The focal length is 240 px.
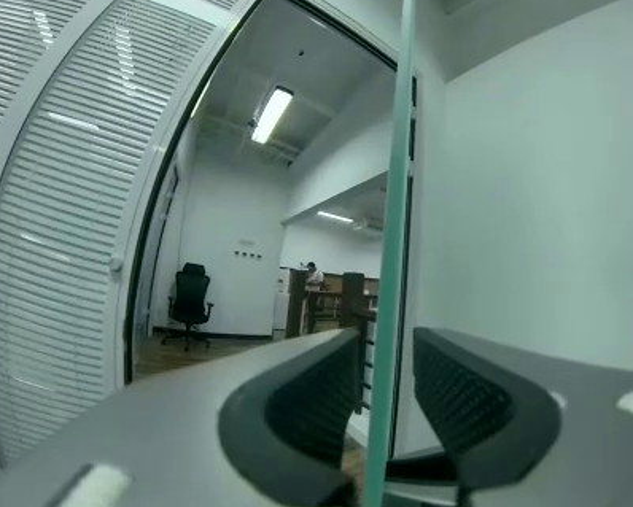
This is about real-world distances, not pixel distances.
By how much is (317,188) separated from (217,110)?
1.871m

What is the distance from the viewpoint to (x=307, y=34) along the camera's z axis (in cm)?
181.4

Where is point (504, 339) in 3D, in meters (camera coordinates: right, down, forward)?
(0.616, 0.327, 0.646)

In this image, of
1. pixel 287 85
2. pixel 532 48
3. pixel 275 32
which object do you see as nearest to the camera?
pixel 532 48

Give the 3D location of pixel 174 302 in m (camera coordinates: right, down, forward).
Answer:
(-1.700, 0.606, 2.859)

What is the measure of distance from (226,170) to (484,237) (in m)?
3.536

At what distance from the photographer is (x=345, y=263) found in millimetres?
4357

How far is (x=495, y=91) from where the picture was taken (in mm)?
730

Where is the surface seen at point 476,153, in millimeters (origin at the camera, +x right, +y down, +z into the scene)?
(676, -430, 815)

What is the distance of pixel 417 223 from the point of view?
81.3cm

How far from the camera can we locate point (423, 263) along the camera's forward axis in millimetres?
817

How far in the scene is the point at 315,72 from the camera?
7.377ft

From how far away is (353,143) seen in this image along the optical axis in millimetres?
2223

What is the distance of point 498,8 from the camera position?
2.621ft

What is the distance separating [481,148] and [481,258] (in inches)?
19.30

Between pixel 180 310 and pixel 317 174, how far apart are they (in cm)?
230.4

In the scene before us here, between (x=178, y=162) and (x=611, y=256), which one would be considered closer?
(x=611, y=256)

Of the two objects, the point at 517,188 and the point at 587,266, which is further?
the point at 517,188

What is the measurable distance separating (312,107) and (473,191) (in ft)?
8.530

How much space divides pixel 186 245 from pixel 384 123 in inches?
112.20

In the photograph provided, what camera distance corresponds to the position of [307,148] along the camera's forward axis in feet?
11.018

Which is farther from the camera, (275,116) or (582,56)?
(275,116)

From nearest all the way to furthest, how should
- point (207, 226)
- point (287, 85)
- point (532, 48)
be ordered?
1. point (532, 48)
2. point (287, 85)
3. point (207, 226)
